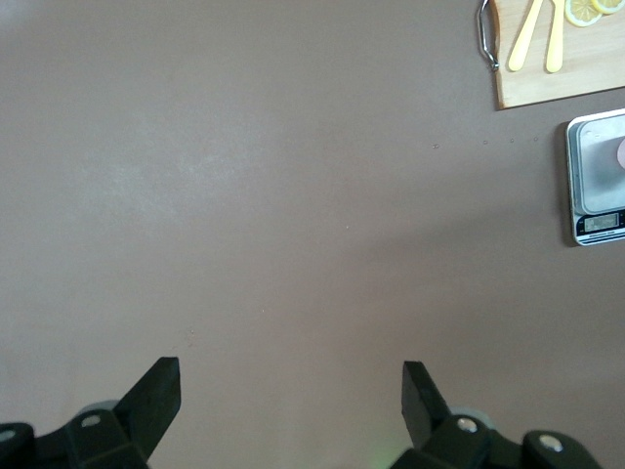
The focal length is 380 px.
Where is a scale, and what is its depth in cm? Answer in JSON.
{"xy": [596, 137], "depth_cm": 56.3}
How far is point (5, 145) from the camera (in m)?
0.588
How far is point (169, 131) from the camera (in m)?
0.589
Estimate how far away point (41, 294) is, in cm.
63.0
